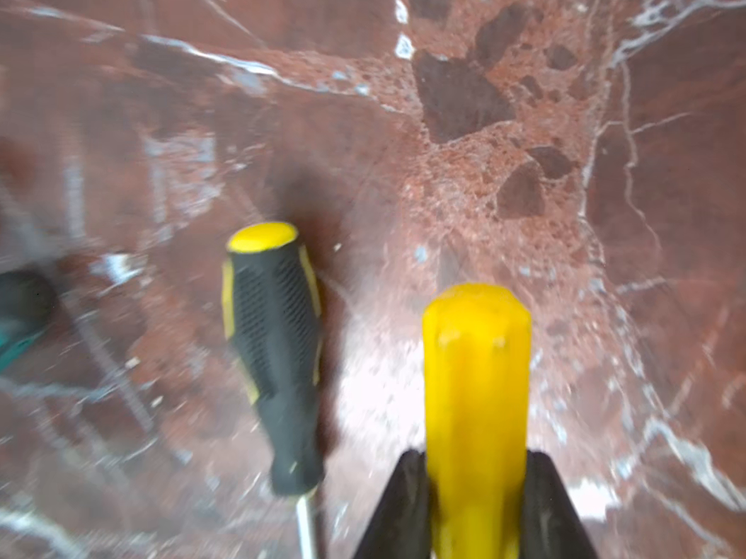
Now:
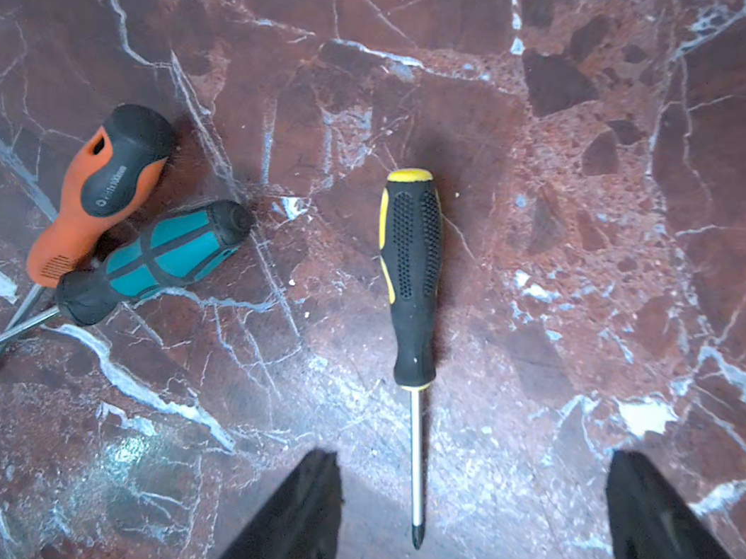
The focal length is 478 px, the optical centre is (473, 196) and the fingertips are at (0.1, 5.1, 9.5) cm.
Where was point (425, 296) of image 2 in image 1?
[298, 391]
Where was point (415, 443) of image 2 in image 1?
[307, 551]
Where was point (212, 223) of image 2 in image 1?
out of view
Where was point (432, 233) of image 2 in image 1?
[299, 314]
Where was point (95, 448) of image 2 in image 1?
out of view
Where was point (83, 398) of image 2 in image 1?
out of view
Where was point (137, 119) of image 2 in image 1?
out of view
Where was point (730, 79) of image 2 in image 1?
[684, 91]
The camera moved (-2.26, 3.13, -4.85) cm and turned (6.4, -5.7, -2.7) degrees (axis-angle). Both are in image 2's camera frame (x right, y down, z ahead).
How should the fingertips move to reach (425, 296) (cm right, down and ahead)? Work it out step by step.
Match in image 1: (298, 391)
Lens distortion: small
Without the rotation = (298, 391) rotated by (-6.4, 5.7, 2.7) degrees = (332, 441)
Disparity in y = 441 - 296 = 145 px
Pixels from centre = 441 - 196 = 245 px
Depth = (focal length × move down - pixels from centre × move ahead) / disparity = (478 × 3.13 - 245 × (-4.85)) / 145 = (1496.14 - (-1188.25)) / 145 = 2684.39 / 145 = 18.5 cm
Right of the camera ≈ -1.9 cm
Down from the camera ≈ 3.6 cm
Offset = (right, down, depth) - fingertips = (-1.9, 3.6, 18.5) - (0.1, 5.1, 9.5) = (-2.0, -1.5, 9.0) cm
Would closing now pinch that exact spot? no
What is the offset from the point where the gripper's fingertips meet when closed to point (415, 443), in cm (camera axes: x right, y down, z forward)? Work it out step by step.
Match in image 1: (307, 551)
Lens distortion: small
Without the rotation = (307, 551) rotated by (-6.4, 5.7, 2.7) degrees = (327, 620)
Disparity in y = 620 - 443 = 177 px
Pixels from centre = 620 - 196 = 424 px
Depth = (focal length × move down - pixels from centre × move ahead) / disparity = (478 × 3.13 - 424 × (-4.85)) / 177 = (1496.14 - (-2056.4)) / 177 = 3552.54 / 177 = 20.1 cm
Right of the camera ≈ -2.4 cm
Down from the camera ≈ 9.7 cm
Offset = (right, down, depth) - fingertips = (-2.4, 9.7, 20.1) - (0.1, 5.1, 9.5) = (-2.5, 4.6, 10.6) cm
Would closing now pinch that exact spot? no
